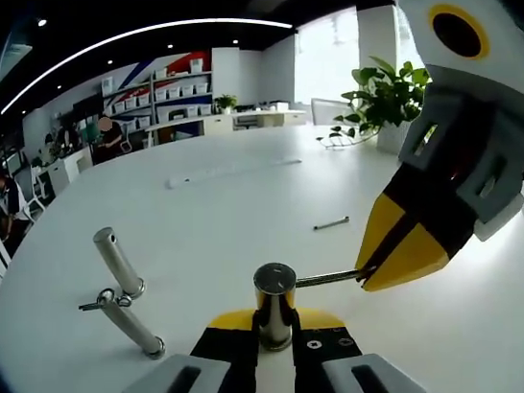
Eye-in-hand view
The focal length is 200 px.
For this image, determine the depth of the cotter pin near [326, 278]. Give it in metres. Approximately 0.096 m
For a 0.007 m opening, is the glossy cylindrical metal pin near [275, 290] narrow enough? Return a boolean. False
Depth to the glossy cylindrical metal pin near [275, 290], please. Give it in metres. Approximately 0.086 m
Between the cotter pin near [326, 278] and the glossy cylindrical metal pin near [275, 290], what's the distance? Give it in metres. Approximately 0.028 m
